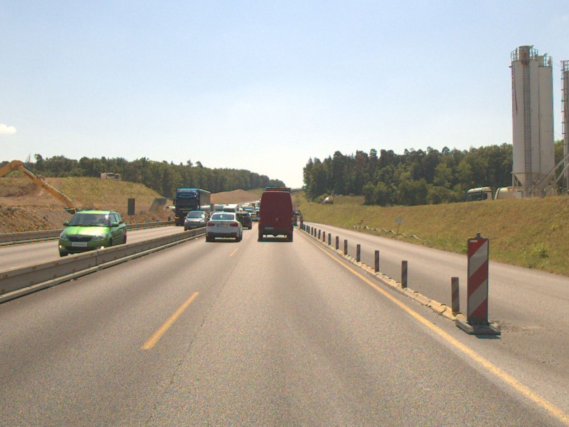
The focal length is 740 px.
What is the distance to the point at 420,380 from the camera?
6.91 m

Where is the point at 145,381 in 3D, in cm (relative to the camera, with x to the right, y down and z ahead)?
(-128, 147, 678)

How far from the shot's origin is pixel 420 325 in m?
10.3

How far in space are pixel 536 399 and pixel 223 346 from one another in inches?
147

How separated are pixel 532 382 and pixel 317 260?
57.0 ft

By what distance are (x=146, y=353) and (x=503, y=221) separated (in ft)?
115

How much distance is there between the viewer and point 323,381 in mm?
6858

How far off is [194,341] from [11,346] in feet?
6.77

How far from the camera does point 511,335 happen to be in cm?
951

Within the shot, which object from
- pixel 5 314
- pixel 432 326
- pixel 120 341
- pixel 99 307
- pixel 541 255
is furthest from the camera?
pixel 541 255

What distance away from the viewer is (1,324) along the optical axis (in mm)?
10087

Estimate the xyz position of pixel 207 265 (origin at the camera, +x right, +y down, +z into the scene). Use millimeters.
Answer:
(-2243, 1444, 21548)

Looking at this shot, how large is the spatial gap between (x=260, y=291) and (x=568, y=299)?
19.3 ft

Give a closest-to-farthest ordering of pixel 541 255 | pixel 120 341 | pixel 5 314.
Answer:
pixel 120 341 < pixel 5 314 < pixel 541 255

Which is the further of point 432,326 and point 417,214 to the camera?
point 417,214

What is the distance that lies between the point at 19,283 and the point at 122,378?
23.3 feet

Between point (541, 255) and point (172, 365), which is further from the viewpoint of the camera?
point (541, 255)

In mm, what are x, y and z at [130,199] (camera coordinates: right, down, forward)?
(-14565, -1289, 69859)

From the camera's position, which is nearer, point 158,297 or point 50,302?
point 50,302

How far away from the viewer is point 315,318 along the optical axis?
1094 centimetres

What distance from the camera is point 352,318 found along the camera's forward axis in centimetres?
1088

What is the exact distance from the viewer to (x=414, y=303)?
12767mm

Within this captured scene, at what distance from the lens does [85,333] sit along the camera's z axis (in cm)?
937
